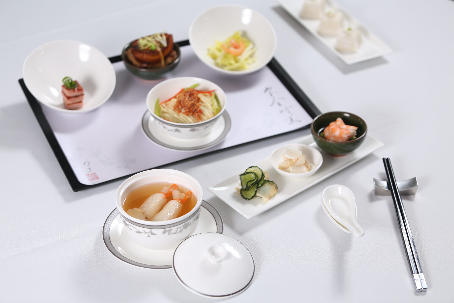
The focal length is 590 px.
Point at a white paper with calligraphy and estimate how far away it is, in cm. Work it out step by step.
Location: (126, 107)
Endpoints: (59, 142), (291, 97)
Span in pixels = √((291 − 59)² + (142 − 97)²) = 236 px
Physical span ≈ 34.8 cm
Distance from the camera = focal length × physical span / span in pixels = 590 × 34.8 / 236 = 87.0 cm
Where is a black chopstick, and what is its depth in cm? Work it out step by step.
Location: (405, 229)
Endpoints: (386, 158), (422, 290)
Span in pixels = √((422 − 386)² + (290 − 158)²) = 137 px
Physical span ≈ 16.6 cm
Distance from the camera = focal length × physical span / span in pixels = 590 × 16.6 / 137 = 71.5 cm
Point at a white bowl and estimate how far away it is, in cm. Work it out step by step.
Location: (73, 67)
Endpoints: (23, 68), (116, 80)
Span in pixels = √((116 − 23)² + (80 − 68)²) = 94 px
Physical span ≈ 14.2 cm
Distance from the camera = focal length × physical span / span in pixels = 590 × 14.2 / 94 = 89.1 cm
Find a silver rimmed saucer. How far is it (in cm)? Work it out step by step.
Location: (151, 255)
Endpoints: (107, 248), (222, 225)
Span in pixels = √((222 − 107)² + (248 − 225)²) = 117 px
Physical span ≈ 13.6 cm
Distance from the camera = focal length × physical span / span in pixels = 590 × 13.6 / 117 = 68.6 cm
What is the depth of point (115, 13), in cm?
111.0
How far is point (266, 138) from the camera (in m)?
0.849
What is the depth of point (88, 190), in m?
0.774
